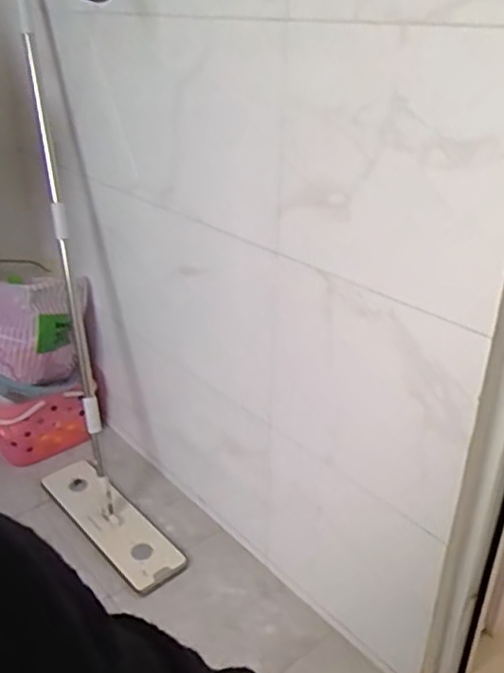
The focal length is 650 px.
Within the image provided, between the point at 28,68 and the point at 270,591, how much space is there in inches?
42.96

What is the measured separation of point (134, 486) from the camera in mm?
1297

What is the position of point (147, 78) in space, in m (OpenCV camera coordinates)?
(-0.173, -0.426, 1.056)

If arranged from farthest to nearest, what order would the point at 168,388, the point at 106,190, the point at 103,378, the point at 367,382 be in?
the point at 103,378 > the point at 168,388 > the point at 106,190 > the point at 367,382

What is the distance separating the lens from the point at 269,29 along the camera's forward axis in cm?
80.6

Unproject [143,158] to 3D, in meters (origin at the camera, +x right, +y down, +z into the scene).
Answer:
(-0.188, -0.308, 1.110)

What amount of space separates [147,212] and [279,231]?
31.0 centimetres

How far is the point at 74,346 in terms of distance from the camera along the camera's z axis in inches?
52.34

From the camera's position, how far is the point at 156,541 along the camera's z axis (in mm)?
1188

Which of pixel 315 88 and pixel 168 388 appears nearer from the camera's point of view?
pixel 315 88

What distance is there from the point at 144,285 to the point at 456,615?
0.721 meters

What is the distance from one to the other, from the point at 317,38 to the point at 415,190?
0.213m

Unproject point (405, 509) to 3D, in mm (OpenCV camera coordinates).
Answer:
(202, 230, 874)

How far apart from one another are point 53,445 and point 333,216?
87.3 centimetres

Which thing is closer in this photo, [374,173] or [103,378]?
[374,173]

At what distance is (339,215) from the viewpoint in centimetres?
78.1

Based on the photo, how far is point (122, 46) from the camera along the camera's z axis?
3.433 ft

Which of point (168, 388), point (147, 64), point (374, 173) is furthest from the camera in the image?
point (168, 388)

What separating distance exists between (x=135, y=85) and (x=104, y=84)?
9.5 cm

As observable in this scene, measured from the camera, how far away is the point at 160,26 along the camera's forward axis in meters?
0.956

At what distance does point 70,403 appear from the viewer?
1.334m

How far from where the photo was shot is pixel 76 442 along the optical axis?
1.400 meters

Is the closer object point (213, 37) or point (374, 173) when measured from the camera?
point (374, 173)
